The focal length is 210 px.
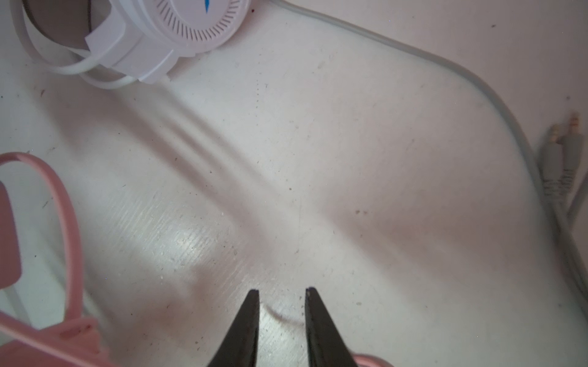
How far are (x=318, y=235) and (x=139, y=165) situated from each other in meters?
0.173

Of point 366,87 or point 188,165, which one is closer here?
point 366,87

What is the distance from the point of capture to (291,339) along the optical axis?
0.161 metres

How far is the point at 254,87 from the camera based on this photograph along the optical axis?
0.174m

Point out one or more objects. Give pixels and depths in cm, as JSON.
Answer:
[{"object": "white headset", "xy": [178, 28], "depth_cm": 13.5}]

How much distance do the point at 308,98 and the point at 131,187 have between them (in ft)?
0.582

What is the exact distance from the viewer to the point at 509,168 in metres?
0.138

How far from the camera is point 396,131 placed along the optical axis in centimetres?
15.2

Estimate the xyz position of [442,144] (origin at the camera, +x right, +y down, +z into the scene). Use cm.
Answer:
(11.4, -2.5, 14.6)

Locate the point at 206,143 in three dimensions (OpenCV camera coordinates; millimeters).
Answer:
(-66, -32, 180)

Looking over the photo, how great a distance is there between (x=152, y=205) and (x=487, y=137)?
268 mm

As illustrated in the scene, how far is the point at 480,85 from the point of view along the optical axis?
0.468 feet

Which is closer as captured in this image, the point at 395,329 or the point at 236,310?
the point at 395,329

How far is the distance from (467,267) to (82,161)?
0.340m

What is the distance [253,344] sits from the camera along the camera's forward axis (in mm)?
72

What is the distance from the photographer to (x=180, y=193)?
7.22 inches

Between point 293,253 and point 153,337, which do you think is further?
point 153,337

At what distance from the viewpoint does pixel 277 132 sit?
169mm
